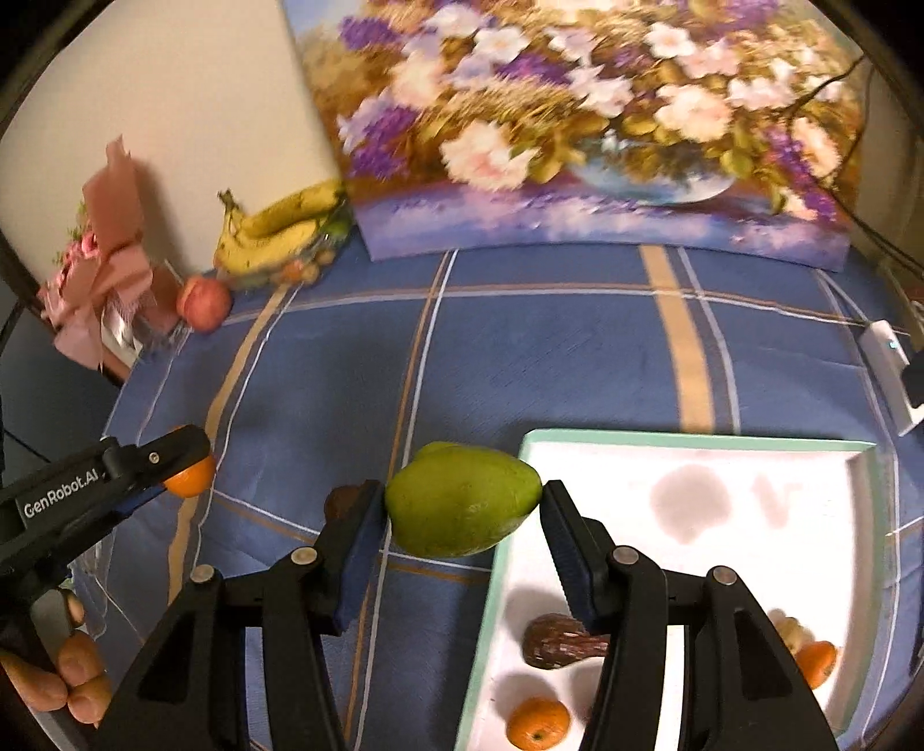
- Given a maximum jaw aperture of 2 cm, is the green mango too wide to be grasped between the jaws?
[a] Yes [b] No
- a
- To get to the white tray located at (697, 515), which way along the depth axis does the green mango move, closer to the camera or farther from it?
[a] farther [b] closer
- a
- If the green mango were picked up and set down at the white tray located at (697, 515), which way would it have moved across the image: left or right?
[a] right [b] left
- a
